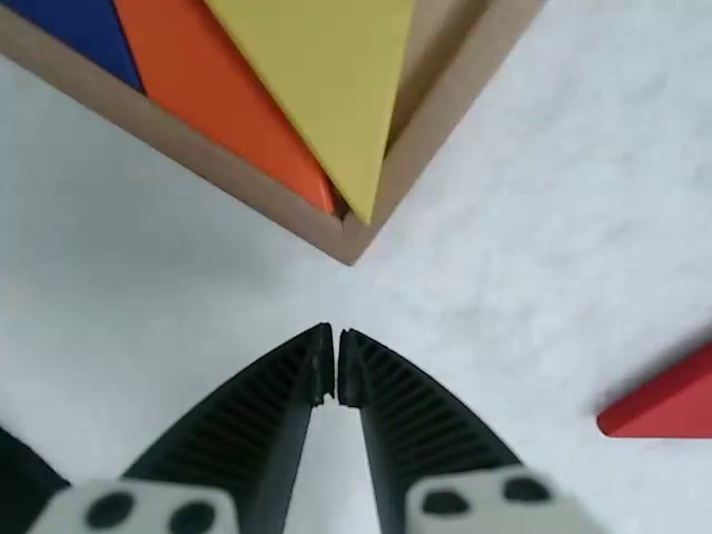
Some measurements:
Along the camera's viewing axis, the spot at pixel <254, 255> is 13.8 centimeters out.
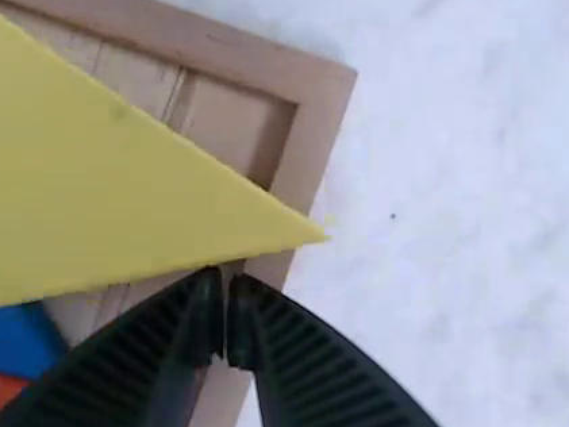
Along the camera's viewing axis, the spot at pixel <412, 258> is 13.6 centimeters out.
